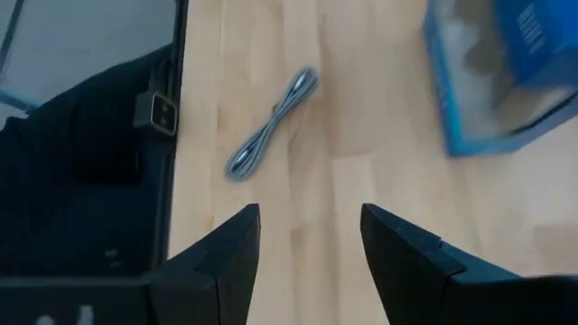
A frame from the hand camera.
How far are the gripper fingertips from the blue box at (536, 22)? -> ~155mm
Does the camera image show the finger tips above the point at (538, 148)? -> no
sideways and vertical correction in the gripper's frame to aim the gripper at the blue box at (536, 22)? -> right: 118mm, then up: 72mm
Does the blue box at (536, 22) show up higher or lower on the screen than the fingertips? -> higher
